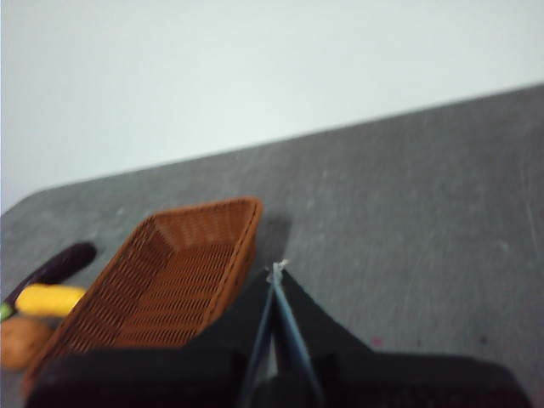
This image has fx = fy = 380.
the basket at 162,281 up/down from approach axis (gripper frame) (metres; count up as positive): -0.21
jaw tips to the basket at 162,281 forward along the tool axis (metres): 0.32
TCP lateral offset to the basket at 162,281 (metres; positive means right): -0.15
